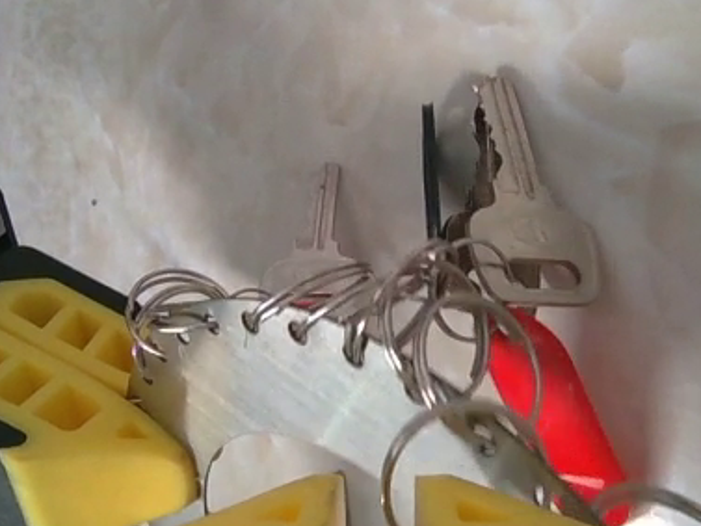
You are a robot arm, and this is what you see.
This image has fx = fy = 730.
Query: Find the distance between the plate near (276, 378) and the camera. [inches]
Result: 5.2 inches
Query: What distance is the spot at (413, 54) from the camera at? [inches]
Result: 7.0 inches
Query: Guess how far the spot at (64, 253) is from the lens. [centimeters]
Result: 43.1 centimeters
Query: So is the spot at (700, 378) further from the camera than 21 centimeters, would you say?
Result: no
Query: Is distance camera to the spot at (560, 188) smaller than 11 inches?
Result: yes
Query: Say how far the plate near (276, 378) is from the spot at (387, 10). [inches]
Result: 4.1 inches
